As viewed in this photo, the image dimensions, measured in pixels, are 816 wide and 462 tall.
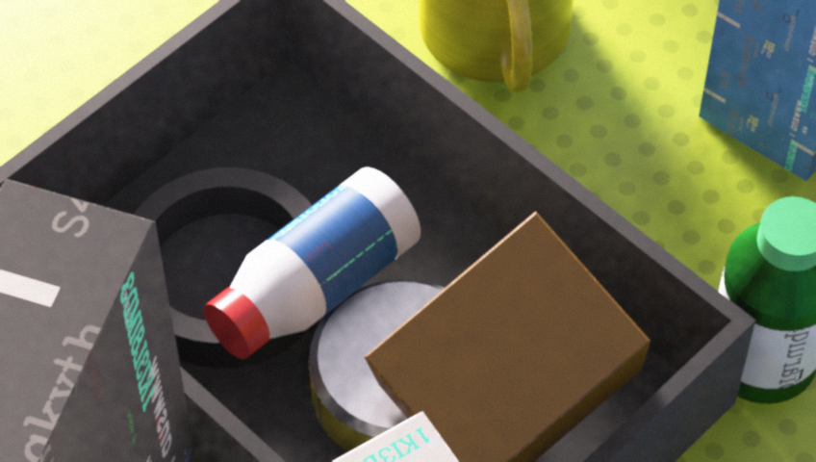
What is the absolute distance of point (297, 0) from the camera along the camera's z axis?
1116mm

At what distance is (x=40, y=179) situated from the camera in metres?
1.061

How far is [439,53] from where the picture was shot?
116.2cm

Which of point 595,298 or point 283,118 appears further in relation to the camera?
point 283,118

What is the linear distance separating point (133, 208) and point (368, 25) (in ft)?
0.485

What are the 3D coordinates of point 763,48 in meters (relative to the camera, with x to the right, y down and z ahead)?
(0.168, -0.086, 1.074)

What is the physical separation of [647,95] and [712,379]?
205 millimetres

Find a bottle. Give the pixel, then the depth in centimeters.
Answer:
(315,263), 102.0 centimeters

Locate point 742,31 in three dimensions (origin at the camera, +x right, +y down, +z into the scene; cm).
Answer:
(15.8, -9.5, 107.6)

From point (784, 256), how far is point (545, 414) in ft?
0.443

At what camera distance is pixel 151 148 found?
1119mm

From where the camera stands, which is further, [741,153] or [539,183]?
[741,153]

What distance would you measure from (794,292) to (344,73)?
0.871ft

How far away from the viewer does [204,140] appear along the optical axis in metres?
1.138

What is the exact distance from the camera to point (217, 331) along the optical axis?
1027 mm

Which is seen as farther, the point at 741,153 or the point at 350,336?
the point at 741,153

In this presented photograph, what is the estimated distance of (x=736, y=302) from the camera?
1.006m

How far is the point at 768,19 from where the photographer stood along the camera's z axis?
1.057 meters
